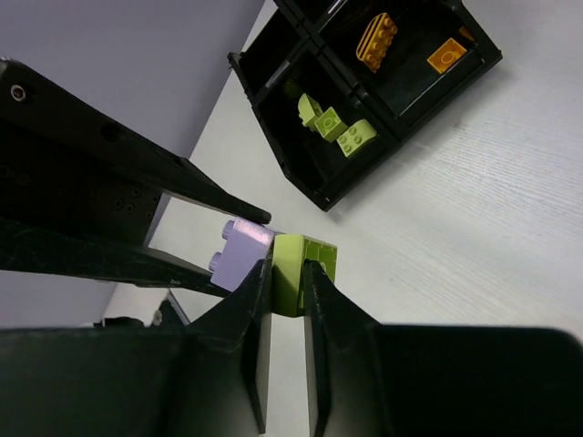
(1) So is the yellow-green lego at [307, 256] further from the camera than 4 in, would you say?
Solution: Yes
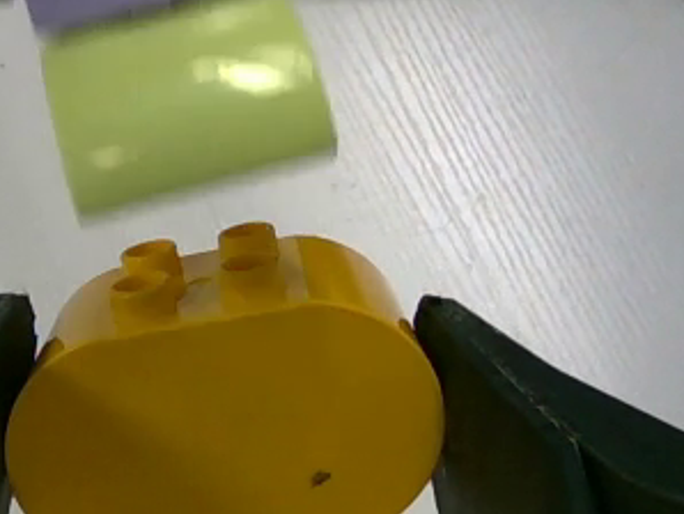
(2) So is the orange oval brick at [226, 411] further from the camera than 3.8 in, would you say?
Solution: Yes
